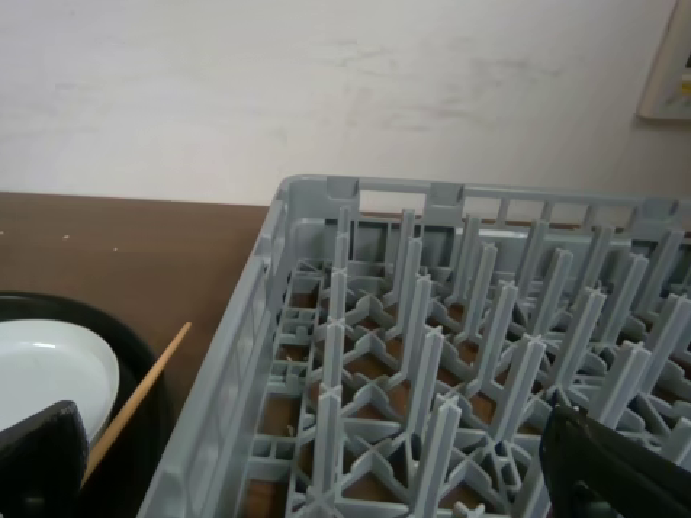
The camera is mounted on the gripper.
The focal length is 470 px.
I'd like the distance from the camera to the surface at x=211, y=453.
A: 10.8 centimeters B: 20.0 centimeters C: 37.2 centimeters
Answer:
B
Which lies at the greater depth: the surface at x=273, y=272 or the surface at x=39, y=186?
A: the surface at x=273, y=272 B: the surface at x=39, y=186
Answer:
B
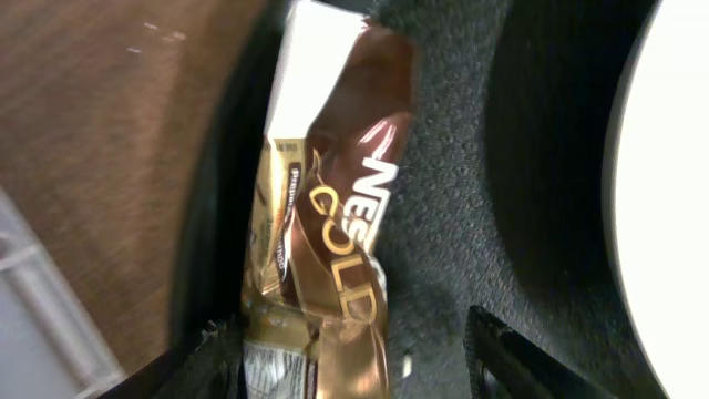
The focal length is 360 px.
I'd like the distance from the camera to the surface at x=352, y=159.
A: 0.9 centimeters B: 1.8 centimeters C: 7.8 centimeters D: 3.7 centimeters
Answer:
C
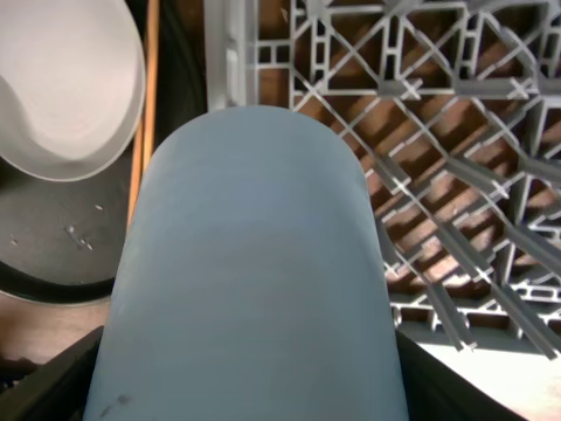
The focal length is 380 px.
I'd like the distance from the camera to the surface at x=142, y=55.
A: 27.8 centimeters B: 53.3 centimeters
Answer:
A
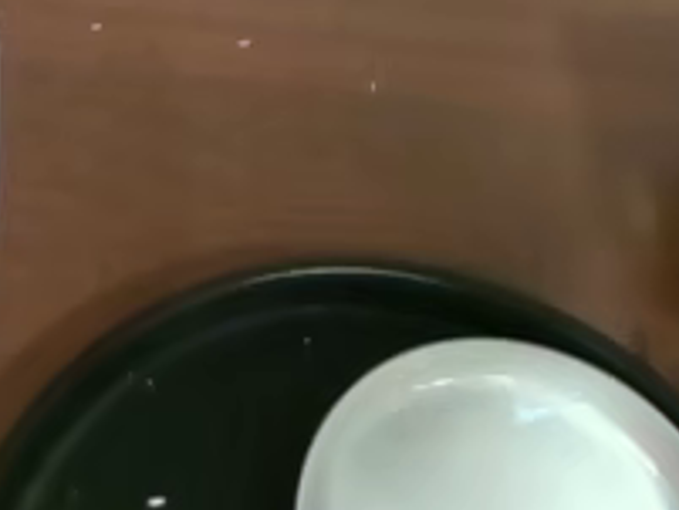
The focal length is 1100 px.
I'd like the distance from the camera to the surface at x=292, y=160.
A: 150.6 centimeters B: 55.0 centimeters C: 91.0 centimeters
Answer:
B
